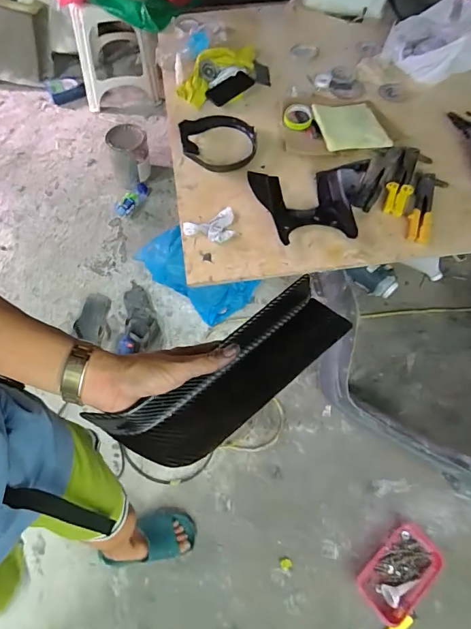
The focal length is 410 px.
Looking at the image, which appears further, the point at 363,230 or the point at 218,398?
the point at 363,230

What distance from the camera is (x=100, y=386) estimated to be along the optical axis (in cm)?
36.5

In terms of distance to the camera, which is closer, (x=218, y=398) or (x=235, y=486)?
(x=218, y=398)

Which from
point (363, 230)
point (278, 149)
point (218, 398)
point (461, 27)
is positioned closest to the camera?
point (218, 398)

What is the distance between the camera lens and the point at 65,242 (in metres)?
1.499

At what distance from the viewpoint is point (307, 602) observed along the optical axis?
111.8cm

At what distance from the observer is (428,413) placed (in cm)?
133.6

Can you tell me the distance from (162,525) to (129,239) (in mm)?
984

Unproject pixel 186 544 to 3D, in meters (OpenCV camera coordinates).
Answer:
(-0.139, 0.609, 1.114)

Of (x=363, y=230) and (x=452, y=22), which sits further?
(x=452, y=22)

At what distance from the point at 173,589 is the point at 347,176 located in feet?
3.896

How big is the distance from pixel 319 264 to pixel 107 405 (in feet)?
2.676

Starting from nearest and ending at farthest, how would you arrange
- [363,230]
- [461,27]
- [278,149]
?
[363,230] < [278,149] < [461,27]

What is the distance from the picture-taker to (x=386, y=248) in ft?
3.592

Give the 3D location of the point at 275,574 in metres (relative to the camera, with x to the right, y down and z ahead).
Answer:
(0.098, 0.686, 1.136)

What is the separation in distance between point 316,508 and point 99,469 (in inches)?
30.49

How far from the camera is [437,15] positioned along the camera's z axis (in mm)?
1363

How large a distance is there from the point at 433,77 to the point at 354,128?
0.363 m

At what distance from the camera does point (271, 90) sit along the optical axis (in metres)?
1.338

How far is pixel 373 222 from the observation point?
1.125 metres

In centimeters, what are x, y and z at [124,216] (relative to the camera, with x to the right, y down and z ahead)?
(-44.7, -39.4, 156.7)

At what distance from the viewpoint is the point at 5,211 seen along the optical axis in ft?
5.059

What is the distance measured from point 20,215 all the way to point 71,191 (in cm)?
22.5
